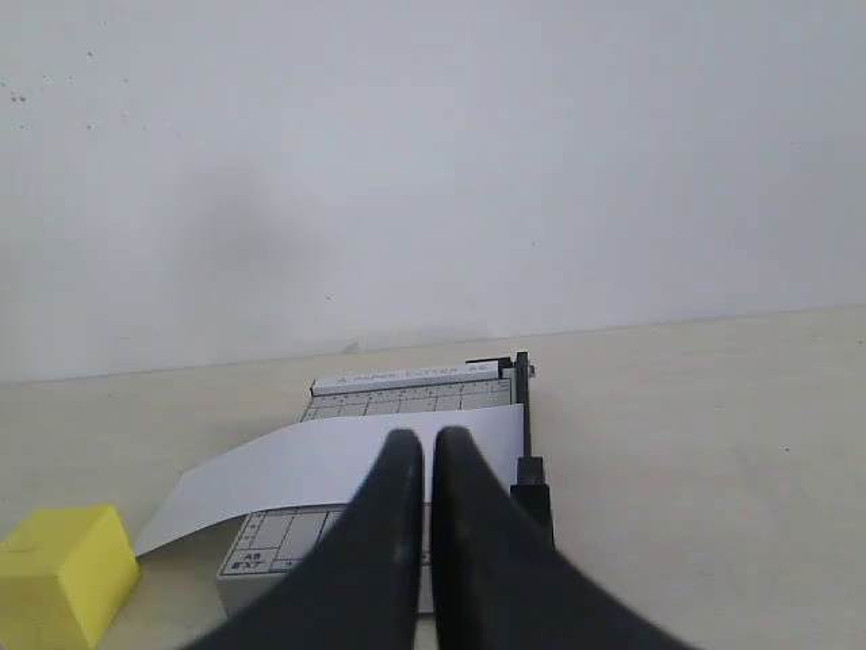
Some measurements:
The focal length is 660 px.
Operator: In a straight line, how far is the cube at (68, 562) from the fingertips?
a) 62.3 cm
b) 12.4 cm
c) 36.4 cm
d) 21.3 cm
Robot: c
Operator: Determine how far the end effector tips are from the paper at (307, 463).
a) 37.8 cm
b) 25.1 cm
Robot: a
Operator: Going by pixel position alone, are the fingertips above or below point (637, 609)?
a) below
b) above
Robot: b
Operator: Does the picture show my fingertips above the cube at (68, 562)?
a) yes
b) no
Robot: a
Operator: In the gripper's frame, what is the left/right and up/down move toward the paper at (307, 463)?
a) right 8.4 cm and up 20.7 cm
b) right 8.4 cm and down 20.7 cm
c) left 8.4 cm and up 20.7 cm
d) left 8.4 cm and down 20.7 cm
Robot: d
